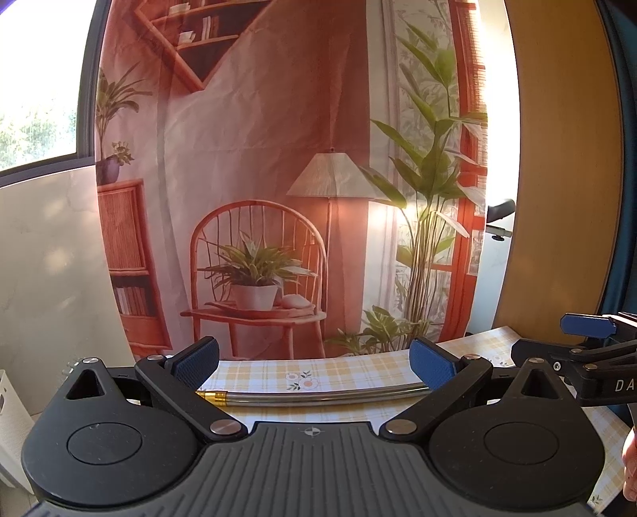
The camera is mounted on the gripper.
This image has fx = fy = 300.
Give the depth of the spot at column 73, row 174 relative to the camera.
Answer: 81.1 cm
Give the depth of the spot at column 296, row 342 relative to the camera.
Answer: 94.4 cm
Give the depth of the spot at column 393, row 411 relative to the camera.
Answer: 48.4 cm
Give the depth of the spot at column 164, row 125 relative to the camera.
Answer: 70.3 cm
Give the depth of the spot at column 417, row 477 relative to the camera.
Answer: 4.4 cm
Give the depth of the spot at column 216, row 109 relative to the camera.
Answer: 70.0 cm
